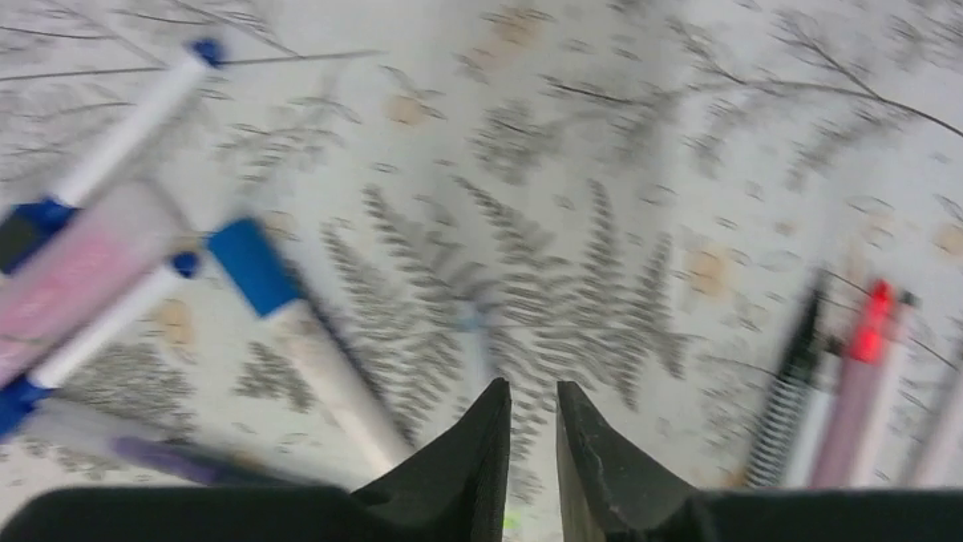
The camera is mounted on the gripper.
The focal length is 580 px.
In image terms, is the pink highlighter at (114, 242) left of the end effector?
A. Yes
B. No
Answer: A
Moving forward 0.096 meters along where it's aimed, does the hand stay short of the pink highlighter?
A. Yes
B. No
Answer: B
